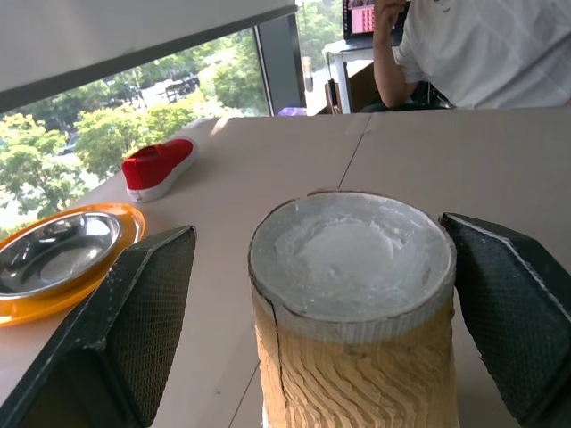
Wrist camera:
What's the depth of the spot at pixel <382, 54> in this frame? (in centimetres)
Around 91.6 centimetres.

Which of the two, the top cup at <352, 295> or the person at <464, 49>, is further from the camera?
Looks like the person.

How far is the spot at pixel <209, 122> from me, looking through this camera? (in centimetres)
I'd say 78.2 centimetres.

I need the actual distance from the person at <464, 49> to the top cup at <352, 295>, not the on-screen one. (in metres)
It's about 0.977 metres.

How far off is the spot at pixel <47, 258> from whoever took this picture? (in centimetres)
Around 41.5 centimetres.

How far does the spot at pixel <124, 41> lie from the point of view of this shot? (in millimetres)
Roughly 822 millimetres.

